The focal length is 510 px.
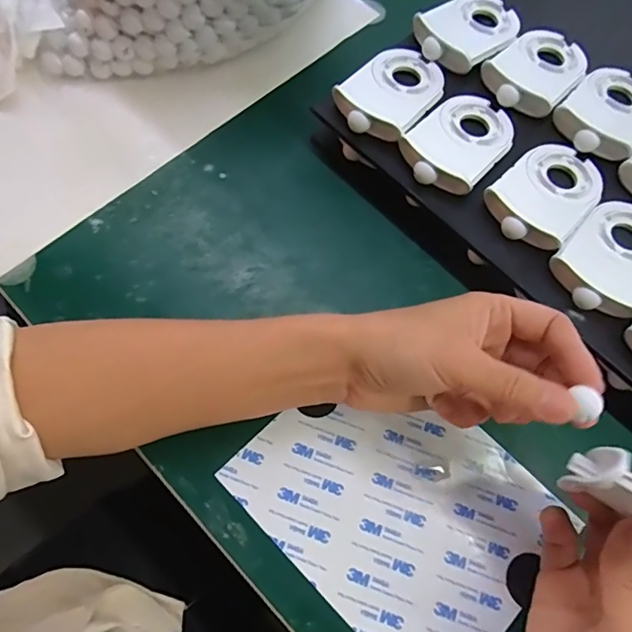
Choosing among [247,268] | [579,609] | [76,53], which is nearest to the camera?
[579,609]

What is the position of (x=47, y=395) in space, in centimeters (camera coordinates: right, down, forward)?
(-13.5, 4.0, 25.4)

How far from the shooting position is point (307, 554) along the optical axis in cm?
28.2

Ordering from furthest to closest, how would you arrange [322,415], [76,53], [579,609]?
1. [76,53]
2. [322,415]
3. [579,609]

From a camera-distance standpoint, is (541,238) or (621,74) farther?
(621,74)

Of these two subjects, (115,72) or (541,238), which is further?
(115,72)

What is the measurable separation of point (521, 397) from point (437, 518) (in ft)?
0.35

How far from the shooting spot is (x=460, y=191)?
1.113 feet

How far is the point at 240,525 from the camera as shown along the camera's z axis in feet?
0.94

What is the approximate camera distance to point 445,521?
0.29 m

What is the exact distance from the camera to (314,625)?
0.27 meters

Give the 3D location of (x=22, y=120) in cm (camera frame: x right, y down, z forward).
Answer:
(-23.2, -15.5, 40.9)

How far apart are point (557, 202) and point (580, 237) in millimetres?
30

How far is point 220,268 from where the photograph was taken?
1.163 feet

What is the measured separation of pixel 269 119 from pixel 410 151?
12.9 centimetres

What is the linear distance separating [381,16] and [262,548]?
17.70 inches

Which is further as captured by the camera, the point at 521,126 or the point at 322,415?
the point at 521,126

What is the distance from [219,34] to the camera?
0.38 metres

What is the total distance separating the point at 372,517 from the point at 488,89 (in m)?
0.31

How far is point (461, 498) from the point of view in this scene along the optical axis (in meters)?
0.30

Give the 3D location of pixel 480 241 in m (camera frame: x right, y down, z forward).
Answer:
(0.111, -0.050, 0.344)

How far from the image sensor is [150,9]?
368 millimetres

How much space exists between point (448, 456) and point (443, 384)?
0.09m
